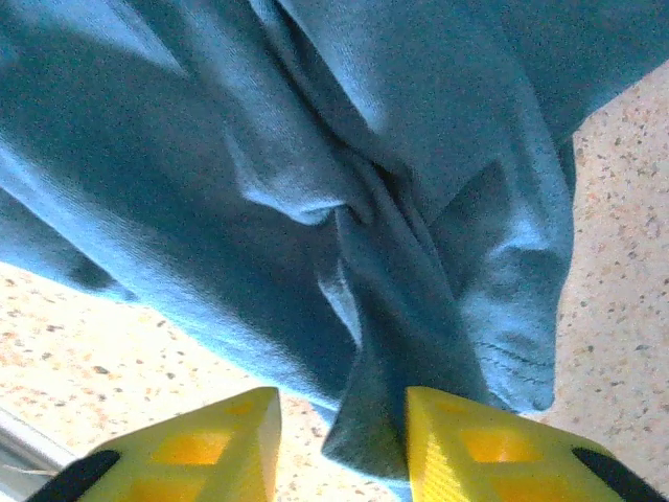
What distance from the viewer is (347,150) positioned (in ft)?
0.373

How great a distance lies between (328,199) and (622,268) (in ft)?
0.412

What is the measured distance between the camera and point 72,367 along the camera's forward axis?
14.5 centimetres

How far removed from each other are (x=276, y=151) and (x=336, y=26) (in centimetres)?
3.4

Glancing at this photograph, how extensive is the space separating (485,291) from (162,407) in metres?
0.120

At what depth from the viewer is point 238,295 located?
0.106m

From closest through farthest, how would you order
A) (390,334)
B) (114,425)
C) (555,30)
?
1. (390,334)
2. (555,30)
3. (114,425)

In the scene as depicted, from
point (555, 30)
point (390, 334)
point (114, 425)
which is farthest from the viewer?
point (114, 425)

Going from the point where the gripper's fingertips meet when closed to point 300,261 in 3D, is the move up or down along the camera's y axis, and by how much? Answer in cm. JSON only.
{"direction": "up", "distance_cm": 3.3}

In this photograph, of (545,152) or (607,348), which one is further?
(607,348)

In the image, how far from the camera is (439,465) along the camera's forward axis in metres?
0.062

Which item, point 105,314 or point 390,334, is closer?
point 390,334

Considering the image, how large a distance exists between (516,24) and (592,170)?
0.065 m

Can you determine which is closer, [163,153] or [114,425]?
[163,153]

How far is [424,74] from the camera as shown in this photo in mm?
105

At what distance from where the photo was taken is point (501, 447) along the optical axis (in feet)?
0.228

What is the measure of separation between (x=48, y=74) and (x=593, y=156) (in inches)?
7.13

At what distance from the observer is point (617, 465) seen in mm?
59

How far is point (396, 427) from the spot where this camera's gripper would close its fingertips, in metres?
0.014

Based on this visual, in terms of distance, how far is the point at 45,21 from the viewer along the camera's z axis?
10.5 cm

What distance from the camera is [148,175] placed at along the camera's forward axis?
11.0 cm

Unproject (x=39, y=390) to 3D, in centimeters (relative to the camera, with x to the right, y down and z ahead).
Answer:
(-10.6, 4.8, 14.5)

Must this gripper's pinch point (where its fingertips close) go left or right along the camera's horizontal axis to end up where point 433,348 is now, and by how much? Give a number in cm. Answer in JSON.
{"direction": "right", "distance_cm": 2.2}

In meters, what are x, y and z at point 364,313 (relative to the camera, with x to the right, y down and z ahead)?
(0.007, 0.014, 0.100)

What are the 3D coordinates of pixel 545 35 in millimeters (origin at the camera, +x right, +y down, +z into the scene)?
(66, -69, 127)

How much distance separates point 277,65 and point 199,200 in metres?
0.042

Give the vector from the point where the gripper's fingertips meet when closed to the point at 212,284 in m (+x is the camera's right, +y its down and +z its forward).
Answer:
(-0.033, -0.027, 0.013)
